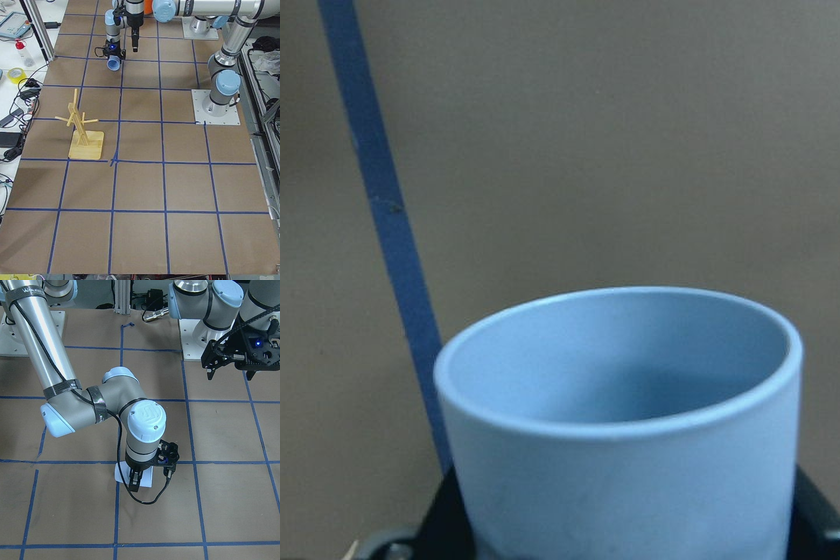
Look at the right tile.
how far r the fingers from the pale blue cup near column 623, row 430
72 millimetres from the fingertips.
